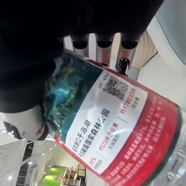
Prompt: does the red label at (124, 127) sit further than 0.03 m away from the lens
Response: Yes

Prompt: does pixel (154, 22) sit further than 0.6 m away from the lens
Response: No

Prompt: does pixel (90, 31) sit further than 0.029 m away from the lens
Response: Yes

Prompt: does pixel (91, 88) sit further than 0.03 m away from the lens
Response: Yes

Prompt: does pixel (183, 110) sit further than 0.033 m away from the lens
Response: Yes

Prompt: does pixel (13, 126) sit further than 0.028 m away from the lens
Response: Yes

